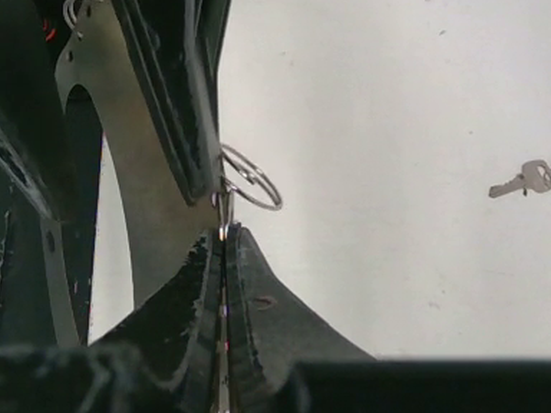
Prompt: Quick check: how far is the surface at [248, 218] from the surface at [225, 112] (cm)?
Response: About 8.9 cm.

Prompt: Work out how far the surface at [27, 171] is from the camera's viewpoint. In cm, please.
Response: About 13.5 cm.

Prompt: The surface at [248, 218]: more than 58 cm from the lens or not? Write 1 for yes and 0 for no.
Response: 0

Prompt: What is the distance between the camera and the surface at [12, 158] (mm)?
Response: About 133 mm.

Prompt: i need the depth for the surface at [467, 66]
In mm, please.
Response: About 505 mm.

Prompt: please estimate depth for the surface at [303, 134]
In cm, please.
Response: About 46.9 cm.

